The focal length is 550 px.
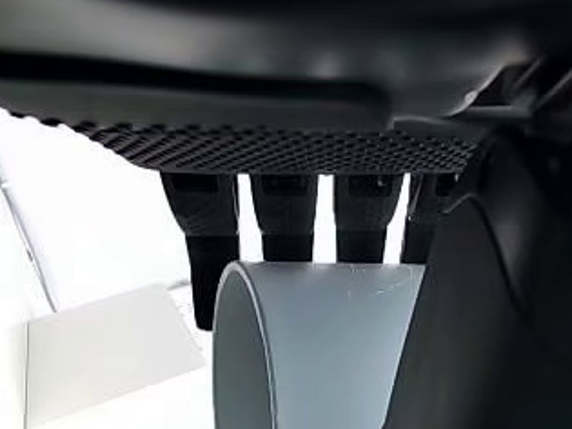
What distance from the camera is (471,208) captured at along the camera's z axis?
65mm

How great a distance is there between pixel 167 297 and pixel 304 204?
452 mm

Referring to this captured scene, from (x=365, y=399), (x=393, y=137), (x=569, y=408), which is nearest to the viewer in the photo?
(x=569, y=408)

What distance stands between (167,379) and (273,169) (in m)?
0.365

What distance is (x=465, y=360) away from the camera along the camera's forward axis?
65 millimetres

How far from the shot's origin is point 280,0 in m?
0.053

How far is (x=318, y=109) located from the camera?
63 mm

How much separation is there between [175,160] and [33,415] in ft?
1.181

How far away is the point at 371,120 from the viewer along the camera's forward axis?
2.49 inches

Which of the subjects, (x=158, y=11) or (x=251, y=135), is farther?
(x=251, y=135)

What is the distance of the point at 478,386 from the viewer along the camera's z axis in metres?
0.062

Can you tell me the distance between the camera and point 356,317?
132mm

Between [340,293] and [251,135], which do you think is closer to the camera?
[251,135]

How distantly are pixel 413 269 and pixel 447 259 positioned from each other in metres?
0.076

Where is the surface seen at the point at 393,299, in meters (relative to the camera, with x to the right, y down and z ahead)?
(0.027, 0.021, 0.134)

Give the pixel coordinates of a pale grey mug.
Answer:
(316,400)

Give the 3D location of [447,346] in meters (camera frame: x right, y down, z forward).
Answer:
(0.021, 0.017, 0.068)

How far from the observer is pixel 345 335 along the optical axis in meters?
0.129
